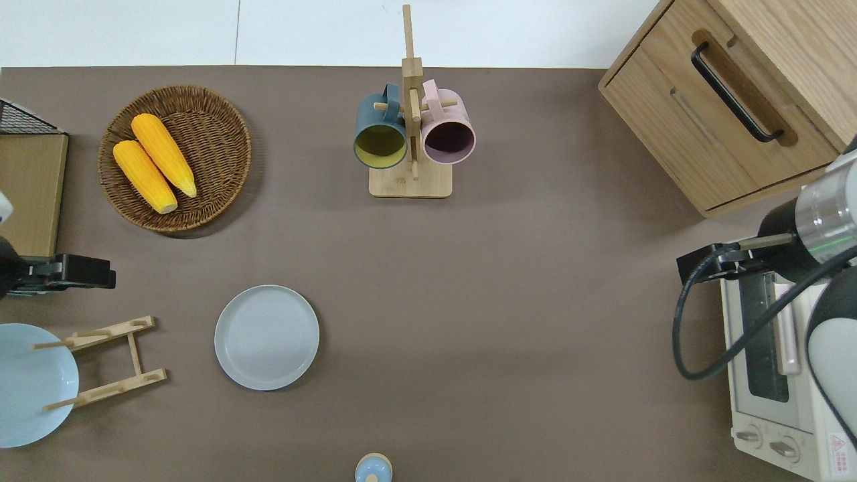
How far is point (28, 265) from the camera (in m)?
0.434
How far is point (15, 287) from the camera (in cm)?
44.3
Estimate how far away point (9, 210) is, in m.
0.370
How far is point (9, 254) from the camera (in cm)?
41.5
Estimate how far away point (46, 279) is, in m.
0.452
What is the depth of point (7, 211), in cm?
36.8
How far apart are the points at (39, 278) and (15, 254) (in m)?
0.030
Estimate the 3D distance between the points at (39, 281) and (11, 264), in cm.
3.3
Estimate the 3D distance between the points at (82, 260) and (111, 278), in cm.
6.6
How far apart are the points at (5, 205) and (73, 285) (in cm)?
13.8
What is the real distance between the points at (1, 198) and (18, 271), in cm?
9.3
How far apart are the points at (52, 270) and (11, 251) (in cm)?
3.4
